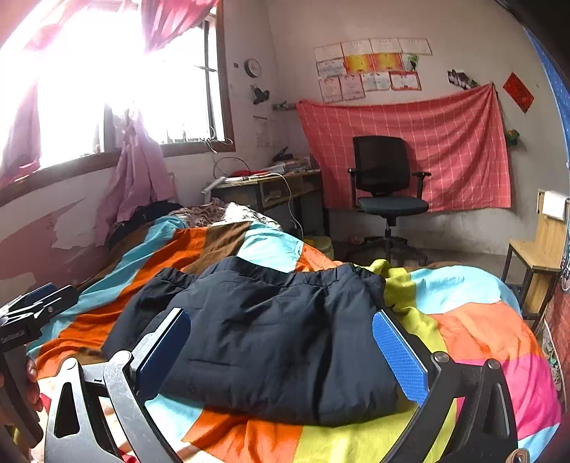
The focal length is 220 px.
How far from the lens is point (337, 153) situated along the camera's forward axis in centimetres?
170.5

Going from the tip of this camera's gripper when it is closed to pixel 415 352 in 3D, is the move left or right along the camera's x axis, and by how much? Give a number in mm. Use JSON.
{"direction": "right", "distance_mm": 53}

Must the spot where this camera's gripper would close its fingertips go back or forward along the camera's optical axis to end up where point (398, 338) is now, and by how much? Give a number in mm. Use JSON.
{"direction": "back", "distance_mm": 49}

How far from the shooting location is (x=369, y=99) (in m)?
1.447

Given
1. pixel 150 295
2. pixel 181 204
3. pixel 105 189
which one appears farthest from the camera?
pixel 181 204

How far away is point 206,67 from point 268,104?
0.698 meters

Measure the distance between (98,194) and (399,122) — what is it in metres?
2.025

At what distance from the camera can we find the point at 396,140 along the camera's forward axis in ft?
4.612

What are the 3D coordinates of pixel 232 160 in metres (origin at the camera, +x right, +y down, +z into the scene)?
(-0.330, -0.586, 1.369)

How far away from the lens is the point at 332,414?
0.653 ft

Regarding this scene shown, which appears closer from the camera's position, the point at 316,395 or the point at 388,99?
the point at 316,395

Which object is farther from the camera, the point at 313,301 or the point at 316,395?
the point at 313,301

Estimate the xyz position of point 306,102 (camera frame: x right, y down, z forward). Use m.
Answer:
(0.226, -1.286, 1.638)

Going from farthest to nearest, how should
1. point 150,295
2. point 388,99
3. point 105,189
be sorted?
point 388,99 > point 105,189 > point 150,295

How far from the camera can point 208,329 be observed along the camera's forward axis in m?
0.277

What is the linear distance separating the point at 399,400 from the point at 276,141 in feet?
6.494

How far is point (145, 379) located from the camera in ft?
0.199

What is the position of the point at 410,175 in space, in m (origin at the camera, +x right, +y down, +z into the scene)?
(1.021, -0.562, 1.442)

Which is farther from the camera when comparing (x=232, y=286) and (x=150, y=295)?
(x=150, y=295)

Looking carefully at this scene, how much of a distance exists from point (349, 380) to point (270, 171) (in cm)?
146.0

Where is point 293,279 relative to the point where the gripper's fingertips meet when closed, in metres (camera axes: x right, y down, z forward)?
(0.021, 0.022, 0.269)

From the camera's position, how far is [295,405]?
20.8 centimetres

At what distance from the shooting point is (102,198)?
687 mm

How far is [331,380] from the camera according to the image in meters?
0.232

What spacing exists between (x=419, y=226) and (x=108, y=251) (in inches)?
84.57

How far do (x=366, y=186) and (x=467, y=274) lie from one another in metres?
1.257

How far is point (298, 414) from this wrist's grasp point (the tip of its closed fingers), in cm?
18.1
